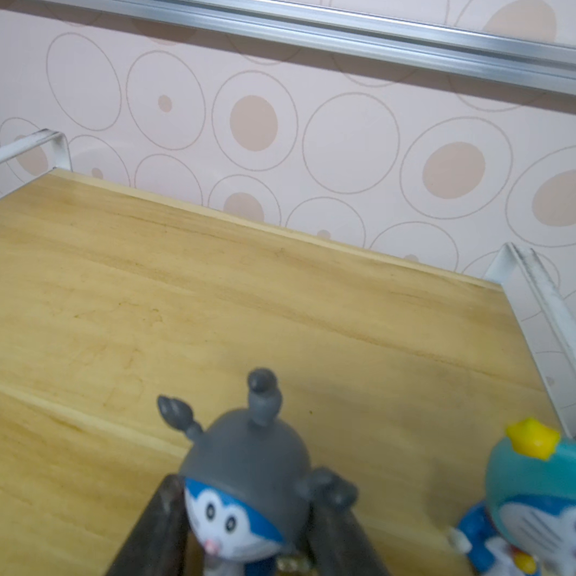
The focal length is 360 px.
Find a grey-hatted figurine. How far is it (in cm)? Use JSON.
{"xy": [238, 530], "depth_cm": 7.1}
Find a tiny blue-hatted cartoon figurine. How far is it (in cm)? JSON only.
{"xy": [556, 514], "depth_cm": 7.8}
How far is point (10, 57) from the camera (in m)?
0.464
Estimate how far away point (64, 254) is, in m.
0.180
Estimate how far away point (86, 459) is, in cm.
10.9
